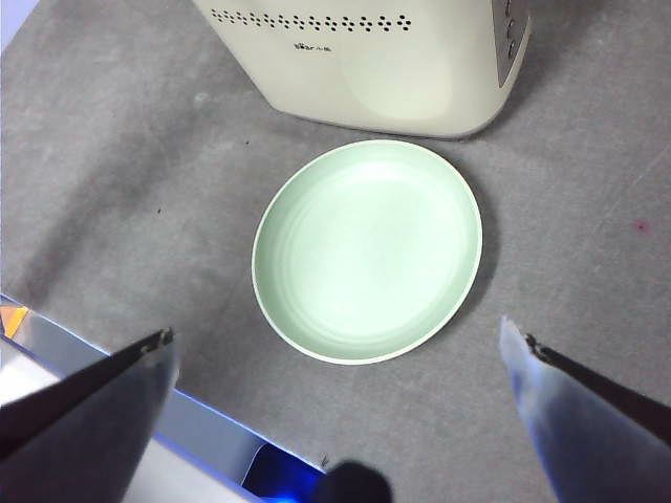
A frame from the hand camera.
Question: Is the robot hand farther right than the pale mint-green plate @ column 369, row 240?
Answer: No.

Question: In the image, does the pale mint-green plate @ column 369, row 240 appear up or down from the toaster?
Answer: Down.

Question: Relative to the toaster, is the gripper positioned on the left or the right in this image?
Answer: Left.

